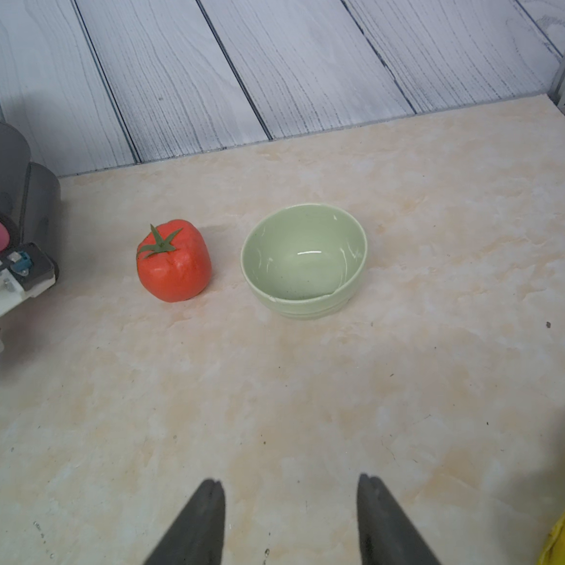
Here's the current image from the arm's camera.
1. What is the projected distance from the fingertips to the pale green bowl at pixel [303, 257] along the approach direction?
26.1cm forward.
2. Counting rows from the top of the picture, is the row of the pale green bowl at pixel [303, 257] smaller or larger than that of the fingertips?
Smaller.
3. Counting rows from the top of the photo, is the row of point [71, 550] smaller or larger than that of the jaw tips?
Larger.
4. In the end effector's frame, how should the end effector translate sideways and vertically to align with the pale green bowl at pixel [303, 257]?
0.9cm right, 3.2cm down.
